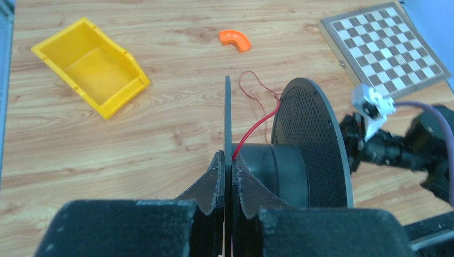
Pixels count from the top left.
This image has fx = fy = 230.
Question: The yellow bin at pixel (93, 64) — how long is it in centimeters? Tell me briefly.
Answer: 18.4 cm.

